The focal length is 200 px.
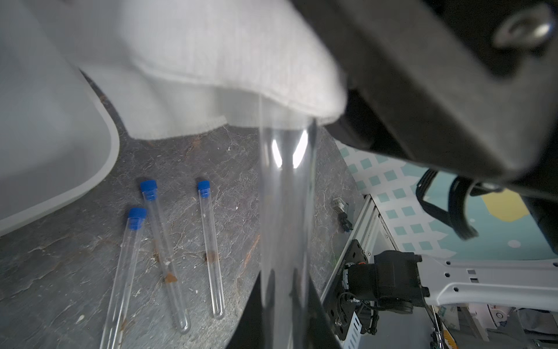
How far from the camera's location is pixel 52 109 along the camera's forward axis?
19.1 centimetres

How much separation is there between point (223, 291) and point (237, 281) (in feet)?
0.069

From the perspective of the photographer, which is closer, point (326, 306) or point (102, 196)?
point (102, 196)

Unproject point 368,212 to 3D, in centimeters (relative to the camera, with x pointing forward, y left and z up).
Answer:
(60.9, -27.3, -12.5)

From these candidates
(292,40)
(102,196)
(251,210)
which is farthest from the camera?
(251,210)

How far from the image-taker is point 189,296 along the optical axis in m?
0.222

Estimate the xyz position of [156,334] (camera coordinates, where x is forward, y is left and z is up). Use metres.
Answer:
(0.193, 0.125, -0.153)

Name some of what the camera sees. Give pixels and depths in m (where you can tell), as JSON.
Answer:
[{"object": "clear test tube", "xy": [284, 196]}, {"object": "white cloth", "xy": [211, 76], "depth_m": 0.040}]

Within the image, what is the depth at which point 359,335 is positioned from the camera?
0.393 m

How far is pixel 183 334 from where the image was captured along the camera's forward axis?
0.677 feet

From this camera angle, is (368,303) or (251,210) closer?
(251,210)

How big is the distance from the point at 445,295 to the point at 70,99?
0.518 meters

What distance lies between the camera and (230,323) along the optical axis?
242 millimetres

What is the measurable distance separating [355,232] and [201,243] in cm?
40.6

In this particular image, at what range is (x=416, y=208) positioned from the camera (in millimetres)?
596

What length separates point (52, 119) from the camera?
190mm

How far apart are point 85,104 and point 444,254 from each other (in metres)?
0.855

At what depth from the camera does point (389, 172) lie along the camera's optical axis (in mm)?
598
